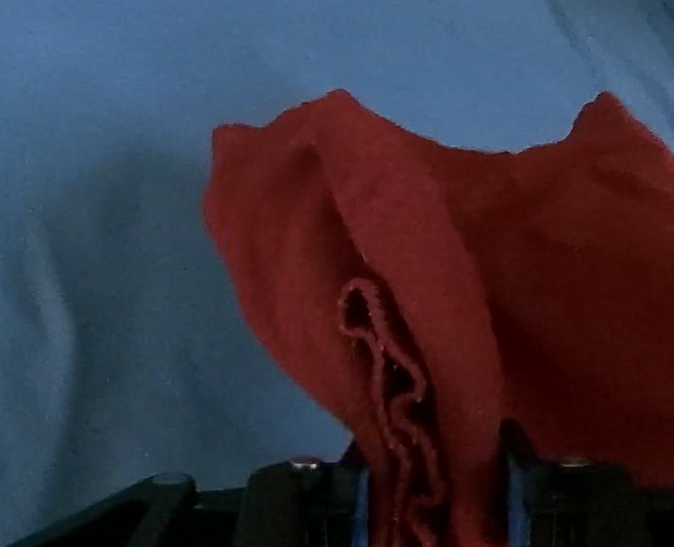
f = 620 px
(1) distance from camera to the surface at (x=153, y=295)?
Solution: Roughly 11.0 in from the viewpoint.
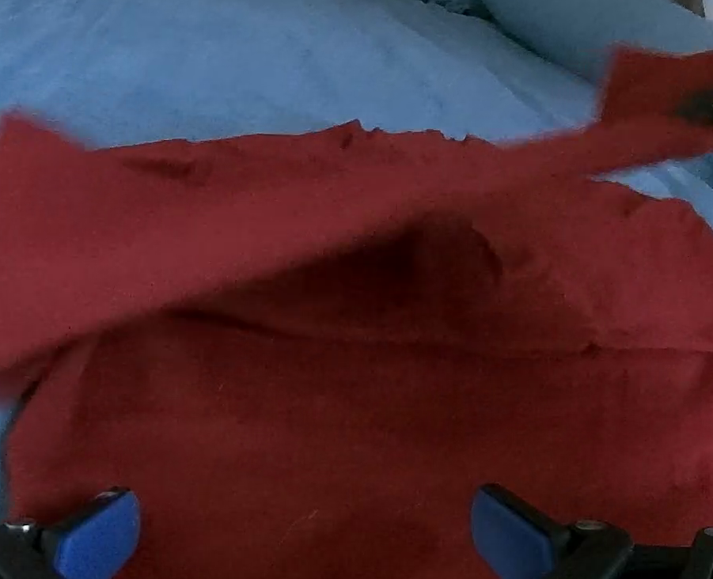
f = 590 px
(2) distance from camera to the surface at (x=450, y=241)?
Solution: Roughly 10.5 in from the viewpoint.
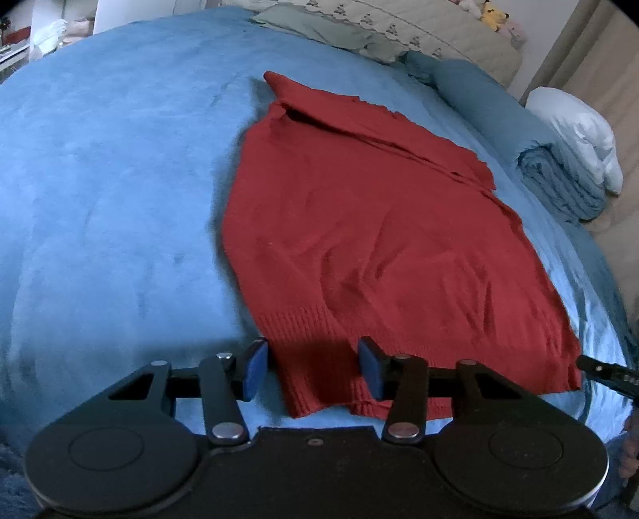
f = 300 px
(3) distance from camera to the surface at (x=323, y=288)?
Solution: Roughly 6.9 in from the viewpoint.
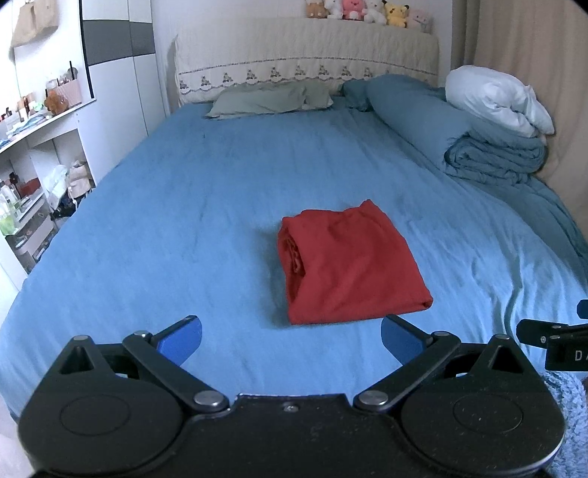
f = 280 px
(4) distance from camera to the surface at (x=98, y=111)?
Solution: Roughly 36.1 in from the viewpoint.
